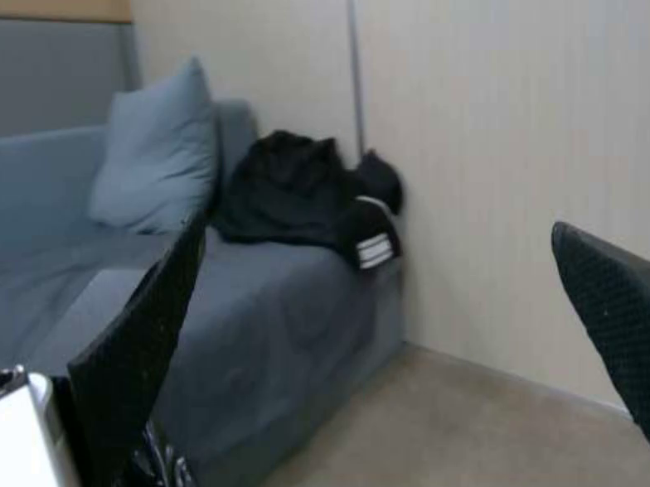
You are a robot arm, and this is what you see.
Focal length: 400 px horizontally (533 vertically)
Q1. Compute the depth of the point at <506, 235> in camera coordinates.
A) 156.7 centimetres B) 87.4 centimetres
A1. B

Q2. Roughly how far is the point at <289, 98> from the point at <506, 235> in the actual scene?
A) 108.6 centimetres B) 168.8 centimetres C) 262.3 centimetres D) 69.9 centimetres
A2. D

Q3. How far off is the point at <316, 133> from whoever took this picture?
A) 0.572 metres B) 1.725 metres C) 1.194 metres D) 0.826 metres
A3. C

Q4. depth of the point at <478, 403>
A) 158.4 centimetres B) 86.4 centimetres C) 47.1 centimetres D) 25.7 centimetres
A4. B

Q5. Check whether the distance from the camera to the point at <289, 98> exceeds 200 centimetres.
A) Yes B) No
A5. B

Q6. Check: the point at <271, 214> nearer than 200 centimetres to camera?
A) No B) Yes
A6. B

